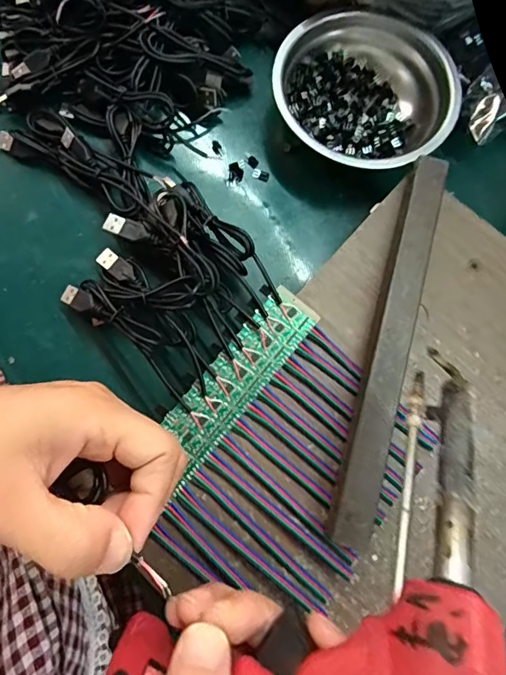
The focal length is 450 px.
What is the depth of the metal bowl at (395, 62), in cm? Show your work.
Edges: (271, 89), (461, 89)
Actual span ~ 14.0 cm
Apparent span = 461 - 271 = 190 px
Depth = focal length * actual span / apparent span = 450 * 14.0 / 190 = 33.2 cm
